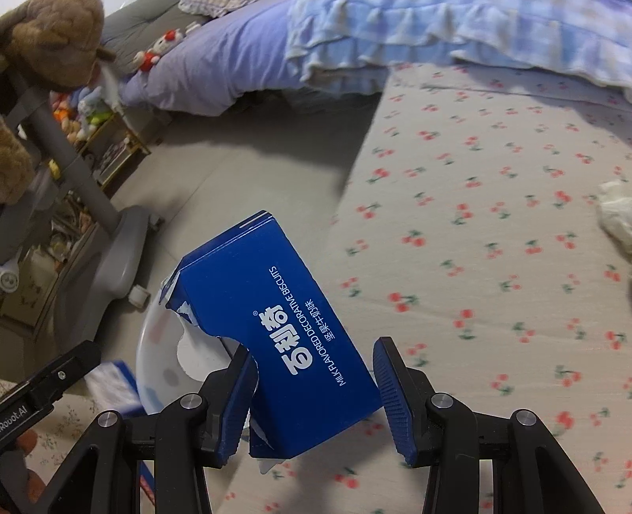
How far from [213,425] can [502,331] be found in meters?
0.165

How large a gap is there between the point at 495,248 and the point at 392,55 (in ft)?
0.970

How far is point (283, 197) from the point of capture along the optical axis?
75.0 cm

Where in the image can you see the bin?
(158, 356)

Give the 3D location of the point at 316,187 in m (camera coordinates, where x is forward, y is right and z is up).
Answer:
(0.721, 0.005, 0.203)

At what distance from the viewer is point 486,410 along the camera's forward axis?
0.121m

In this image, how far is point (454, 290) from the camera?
0.166 m

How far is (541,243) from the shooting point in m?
0.151

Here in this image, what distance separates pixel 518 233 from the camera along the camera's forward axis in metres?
0.163

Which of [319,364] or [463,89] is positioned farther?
[463,89]

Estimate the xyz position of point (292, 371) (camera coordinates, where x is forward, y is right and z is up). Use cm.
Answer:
(10.9, -1.0, -4.6)

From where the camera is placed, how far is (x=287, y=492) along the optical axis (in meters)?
0.135

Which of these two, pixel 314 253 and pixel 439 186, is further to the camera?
pixel 314 253

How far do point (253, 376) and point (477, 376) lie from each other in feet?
0.423

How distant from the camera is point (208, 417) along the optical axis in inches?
2.62

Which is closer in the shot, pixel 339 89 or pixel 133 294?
pixel 339 89

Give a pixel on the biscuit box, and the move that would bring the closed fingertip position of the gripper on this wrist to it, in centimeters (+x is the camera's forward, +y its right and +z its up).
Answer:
(277, 316), offset (-1.5, -1.7, 1.4)

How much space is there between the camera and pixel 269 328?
0.370 feet

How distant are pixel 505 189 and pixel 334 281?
0.163 m
